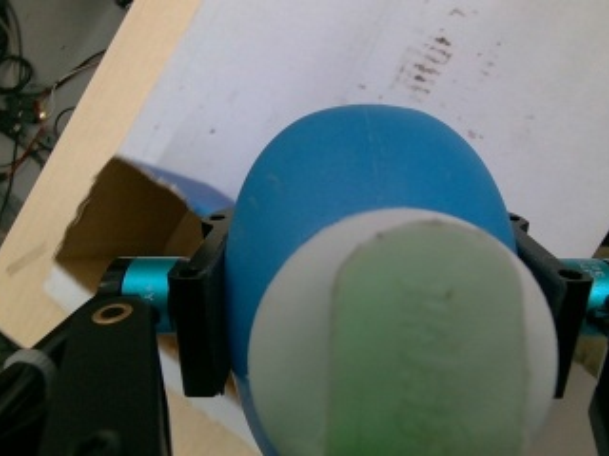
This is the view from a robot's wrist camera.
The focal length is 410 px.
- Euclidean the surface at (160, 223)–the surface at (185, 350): 14 in
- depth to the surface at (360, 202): 3 in
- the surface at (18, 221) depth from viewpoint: 21 in
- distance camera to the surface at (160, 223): 17 in
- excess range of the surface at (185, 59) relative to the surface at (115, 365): 16 in
